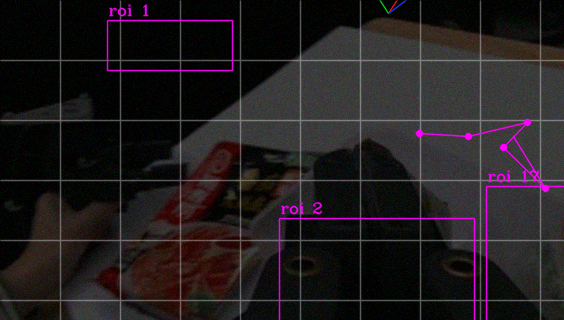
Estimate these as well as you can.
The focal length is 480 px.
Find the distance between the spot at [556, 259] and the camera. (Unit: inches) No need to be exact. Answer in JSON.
{"result_in": 8}
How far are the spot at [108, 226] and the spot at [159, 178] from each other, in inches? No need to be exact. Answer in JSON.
{"result_in": 4}
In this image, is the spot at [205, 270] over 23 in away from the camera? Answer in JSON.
{"result": false}
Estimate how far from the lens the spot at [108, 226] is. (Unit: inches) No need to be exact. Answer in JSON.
{"result_in": 22}
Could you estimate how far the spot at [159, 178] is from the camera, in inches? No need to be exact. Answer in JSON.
{"result_in": 20}
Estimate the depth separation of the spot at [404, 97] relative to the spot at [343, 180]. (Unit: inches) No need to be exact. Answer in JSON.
{"result_in": 16}
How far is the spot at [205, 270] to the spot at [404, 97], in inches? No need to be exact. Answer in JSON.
{"result_in": 11}
